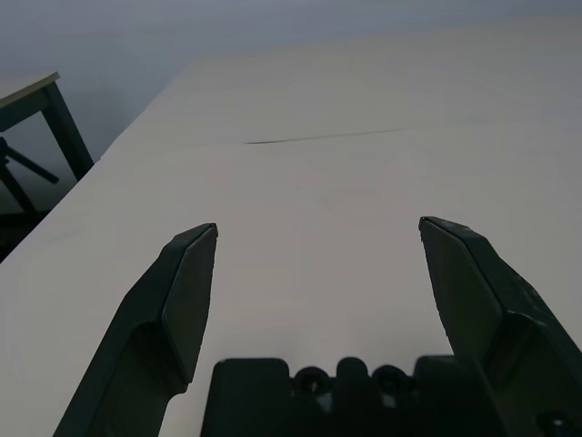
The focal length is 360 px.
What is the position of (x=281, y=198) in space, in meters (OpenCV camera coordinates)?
(-0.009, -0.021, 0.326)

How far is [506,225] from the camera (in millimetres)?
263

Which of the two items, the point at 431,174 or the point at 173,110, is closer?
the point at 431,174

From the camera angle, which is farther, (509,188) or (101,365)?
(509,188)

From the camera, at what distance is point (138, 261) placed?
27.0 centimetres

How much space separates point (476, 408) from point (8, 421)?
0.717 feet

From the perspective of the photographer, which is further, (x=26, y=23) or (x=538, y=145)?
(x=26, y=23)

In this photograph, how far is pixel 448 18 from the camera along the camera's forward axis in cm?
91.5

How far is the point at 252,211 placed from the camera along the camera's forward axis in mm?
312

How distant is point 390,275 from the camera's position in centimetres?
23.4

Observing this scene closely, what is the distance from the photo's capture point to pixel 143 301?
82 mm

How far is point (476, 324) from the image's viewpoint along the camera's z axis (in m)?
0.086

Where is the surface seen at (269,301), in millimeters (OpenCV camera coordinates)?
(-14, 51, 226)

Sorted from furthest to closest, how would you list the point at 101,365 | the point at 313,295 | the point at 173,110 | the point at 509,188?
the point at 173,110 > the point at 509,188 > the point at 313,295 > the point at 101,365

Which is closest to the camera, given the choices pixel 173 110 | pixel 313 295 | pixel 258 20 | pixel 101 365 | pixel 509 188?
pixel 101 365

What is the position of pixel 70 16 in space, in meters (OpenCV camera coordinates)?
(-0.713, -0.659, 1.138)

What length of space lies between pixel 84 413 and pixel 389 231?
0.238 metres

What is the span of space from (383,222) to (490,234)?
0.076 m

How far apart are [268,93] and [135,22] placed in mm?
800

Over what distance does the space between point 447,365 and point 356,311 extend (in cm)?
15.0

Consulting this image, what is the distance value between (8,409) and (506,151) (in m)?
0.432

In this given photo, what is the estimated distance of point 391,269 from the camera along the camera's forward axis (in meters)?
0.239

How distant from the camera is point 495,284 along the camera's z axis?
82mm
